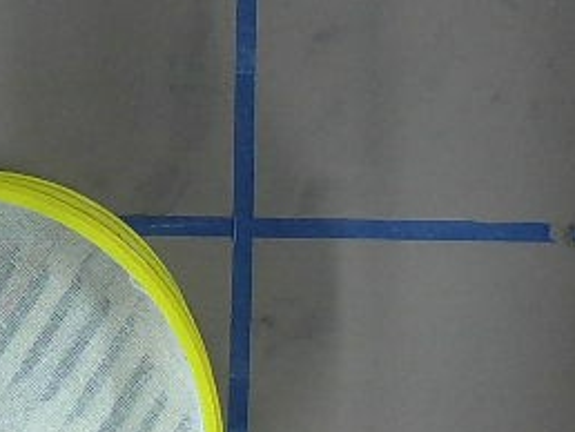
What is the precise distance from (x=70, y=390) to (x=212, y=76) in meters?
0.173

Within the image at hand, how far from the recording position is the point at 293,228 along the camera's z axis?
518 millimetres

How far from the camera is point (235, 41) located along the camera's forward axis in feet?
1.668

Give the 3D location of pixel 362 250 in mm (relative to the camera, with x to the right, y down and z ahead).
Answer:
(37, 17, 523)

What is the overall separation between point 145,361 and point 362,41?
198 mm

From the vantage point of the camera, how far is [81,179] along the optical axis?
0.503 meters

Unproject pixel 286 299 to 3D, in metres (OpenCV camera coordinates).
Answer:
(-0.001, 0.042, 0.520)

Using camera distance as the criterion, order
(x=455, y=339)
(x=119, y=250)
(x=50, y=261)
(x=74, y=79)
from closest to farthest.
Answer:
1. (x=119, y=250)
2. (x=50, y=261)
3. (x=74, y=79)
4. (x=455, y=339)

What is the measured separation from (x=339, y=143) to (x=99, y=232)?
0.170 m

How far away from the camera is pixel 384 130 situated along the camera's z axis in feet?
1.709

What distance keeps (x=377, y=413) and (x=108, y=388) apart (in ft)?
0.525

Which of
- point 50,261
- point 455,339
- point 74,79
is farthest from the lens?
point 455,339

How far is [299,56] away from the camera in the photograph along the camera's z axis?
51.3cm

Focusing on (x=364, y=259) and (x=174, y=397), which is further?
(x=364, y=259)

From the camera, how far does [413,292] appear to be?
528 mm

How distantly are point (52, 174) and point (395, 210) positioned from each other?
0.172m

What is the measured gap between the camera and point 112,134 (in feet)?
1.652

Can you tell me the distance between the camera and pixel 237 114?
0.511 meters

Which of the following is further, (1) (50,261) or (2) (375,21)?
(2) (375,21)

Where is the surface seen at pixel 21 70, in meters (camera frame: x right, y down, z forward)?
(-0.131, -0.072, 0.496)

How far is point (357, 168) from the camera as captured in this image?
52.0 cm

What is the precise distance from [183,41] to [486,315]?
0.205 m

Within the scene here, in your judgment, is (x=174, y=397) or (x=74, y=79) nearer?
(x=174, y=397)
